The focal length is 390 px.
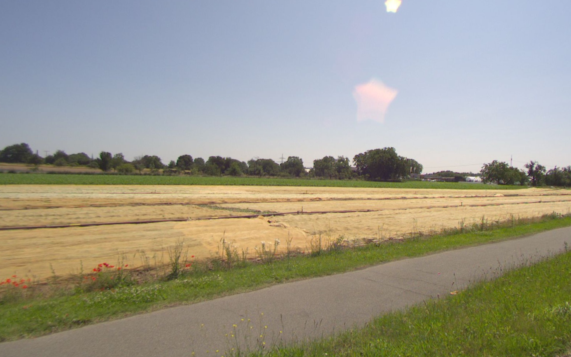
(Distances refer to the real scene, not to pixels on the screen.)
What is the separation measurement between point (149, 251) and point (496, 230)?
1219 centimetres

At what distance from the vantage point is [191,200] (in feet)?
101

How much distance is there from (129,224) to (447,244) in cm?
1181

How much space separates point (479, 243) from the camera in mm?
11626

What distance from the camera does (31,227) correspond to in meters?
14.4

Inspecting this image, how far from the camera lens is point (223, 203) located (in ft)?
90.8

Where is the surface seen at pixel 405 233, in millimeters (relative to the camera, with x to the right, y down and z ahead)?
(4615, 2037, 14549)

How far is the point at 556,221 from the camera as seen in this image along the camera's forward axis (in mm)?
17831

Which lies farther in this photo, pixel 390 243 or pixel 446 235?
pixel 446 235

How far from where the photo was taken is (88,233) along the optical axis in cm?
1360

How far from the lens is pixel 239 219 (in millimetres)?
17458

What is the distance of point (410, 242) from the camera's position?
11711 mm

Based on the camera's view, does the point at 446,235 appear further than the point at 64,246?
Yes

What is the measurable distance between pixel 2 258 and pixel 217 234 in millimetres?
5610

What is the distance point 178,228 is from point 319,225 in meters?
5.63

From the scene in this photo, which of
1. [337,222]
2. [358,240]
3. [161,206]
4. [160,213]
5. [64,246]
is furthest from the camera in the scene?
[161,206]

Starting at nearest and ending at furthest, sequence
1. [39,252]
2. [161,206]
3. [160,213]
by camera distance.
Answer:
1. [39,252]
2. [160,213]
3. [161,206]

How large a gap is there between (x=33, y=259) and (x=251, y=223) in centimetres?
915

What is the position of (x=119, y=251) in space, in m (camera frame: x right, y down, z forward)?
(-4.35, 1.87, 10.40)

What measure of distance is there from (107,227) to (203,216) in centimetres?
522

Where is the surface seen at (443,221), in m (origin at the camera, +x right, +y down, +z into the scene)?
(7.67, 2.03, 18.36)

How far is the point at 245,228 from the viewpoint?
15137 millimetres
